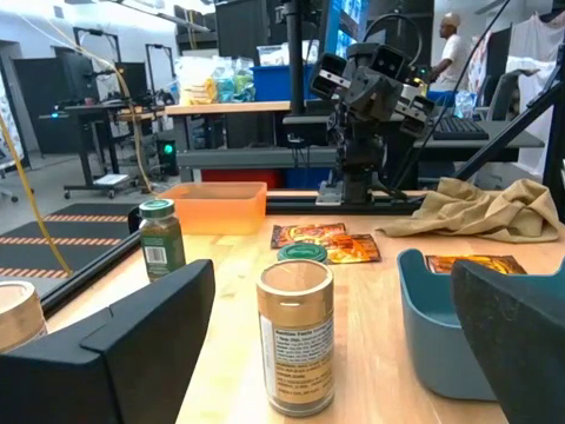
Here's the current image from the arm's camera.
Seen from the camera, would moving rightward make the gripper's sideways miss of the dark green lid at pixel column 157, row 207 worse? Answer in JSON.
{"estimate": "yes"}
Suppose two grippers wait at opposite side edges of the image. Which one, right or left, has the longer reach to the green-lidded jar at pixel column 161, row 243? Answer in JSON.
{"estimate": "right"}
If this photo were mirrored left to right, would the green-lidded jar at pixel column 161, row 243 end up on the left half? Answer in JSON.
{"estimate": "no"}
With 12 o'clock as straight ahead, which is closer to the direction of the dark green lid at pixel column 157, row 207 for a viewer in front of the camera looking back at it: 3 o'clock or 9 o'clock? Answer in JSON.
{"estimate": "3 o'clock"}
